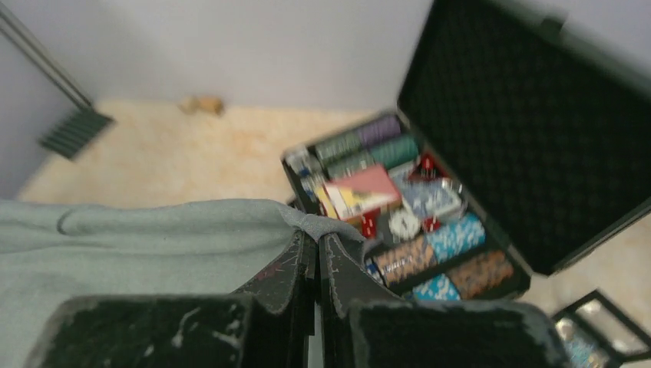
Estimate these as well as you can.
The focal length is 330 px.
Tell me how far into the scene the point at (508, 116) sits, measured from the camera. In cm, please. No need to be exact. 37
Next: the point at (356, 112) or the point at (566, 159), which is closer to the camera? point at (566, 159)
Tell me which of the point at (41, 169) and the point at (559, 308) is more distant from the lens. point at (41, 169)
